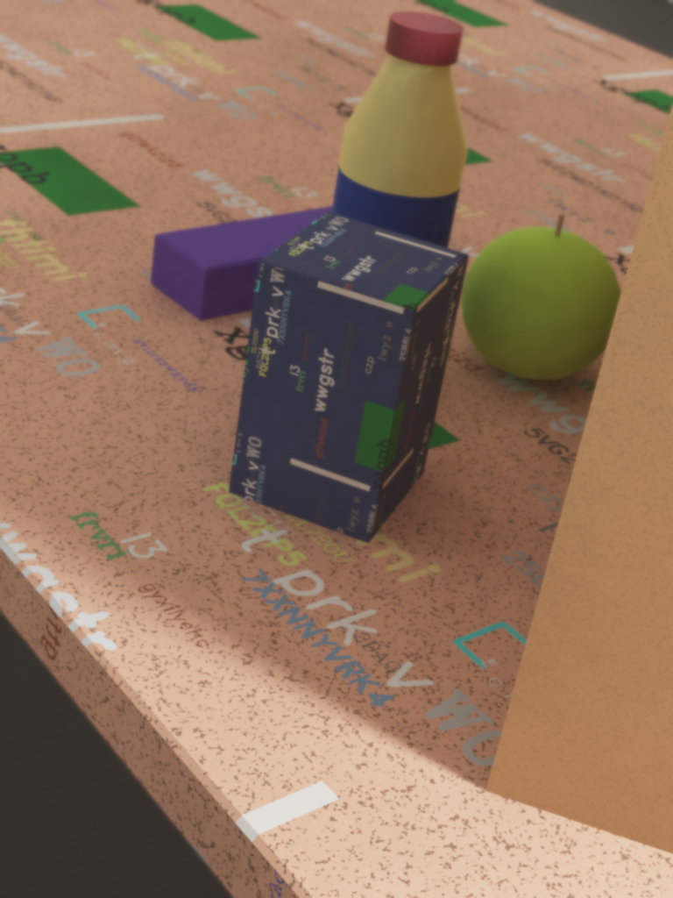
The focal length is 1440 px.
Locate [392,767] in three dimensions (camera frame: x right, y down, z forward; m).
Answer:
(0.017, 0.096, 0.433)

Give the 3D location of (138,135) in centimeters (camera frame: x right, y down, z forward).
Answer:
(-12.0, -19.1, 87.7)

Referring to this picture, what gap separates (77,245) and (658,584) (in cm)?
42.9

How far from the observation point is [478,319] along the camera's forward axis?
64.6 cm

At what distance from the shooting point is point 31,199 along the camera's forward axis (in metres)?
0.767

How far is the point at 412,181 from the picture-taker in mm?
582

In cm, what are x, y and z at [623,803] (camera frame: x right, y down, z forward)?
(8.3, 10.3, 41.7)

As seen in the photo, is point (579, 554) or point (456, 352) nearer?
point (579, 554)

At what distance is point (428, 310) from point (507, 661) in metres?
0.124

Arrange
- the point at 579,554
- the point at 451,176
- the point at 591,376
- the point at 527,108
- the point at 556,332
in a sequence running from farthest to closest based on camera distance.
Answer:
the point at 527,108, the point at 591,376, the point at 556,332, the point at 451,176, the point at 579,554

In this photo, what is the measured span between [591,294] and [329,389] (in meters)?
0.173

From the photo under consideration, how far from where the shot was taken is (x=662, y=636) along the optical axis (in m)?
0.388

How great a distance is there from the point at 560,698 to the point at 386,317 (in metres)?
0.150

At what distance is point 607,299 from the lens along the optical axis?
2.098 ft

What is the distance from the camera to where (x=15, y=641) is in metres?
1.649

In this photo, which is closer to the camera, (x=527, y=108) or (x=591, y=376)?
(x=591, y=376)

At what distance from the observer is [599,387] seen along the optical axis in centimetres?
36.1

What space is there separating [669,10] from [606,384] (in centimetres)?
506.4

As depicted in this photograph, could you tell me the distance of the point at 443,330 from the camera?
0.535m

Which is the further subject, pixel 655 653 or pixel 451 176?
pixel 451 176

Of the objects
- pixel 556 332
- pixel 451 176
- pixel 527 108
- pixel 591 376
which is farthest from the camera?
pixel 527 108

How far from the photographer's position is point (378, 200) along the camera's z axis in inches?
23.14

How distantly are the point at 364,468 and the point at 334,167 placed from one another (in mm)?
401
